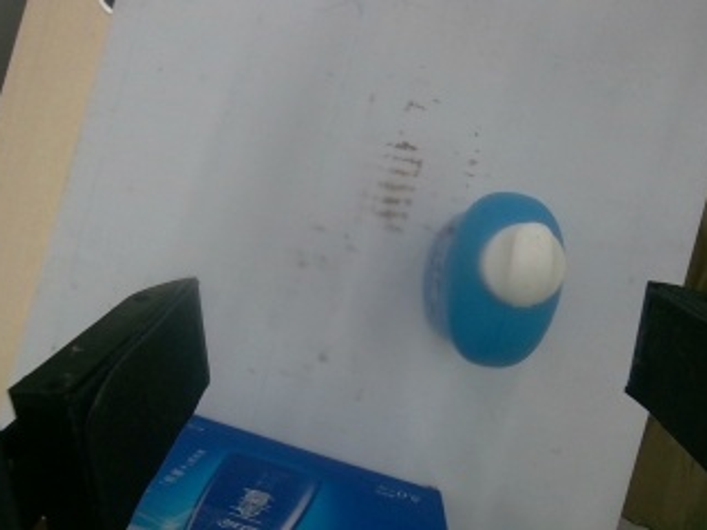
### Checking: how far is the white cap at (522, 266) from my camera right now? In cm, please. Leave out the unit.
18.5

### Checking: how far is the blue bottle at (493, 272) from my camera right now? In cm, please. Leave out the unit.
19.2

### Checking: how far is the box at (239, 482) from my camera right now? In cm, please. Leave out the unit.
30.0

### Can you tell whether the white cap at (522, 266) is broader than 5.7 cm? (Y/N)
N

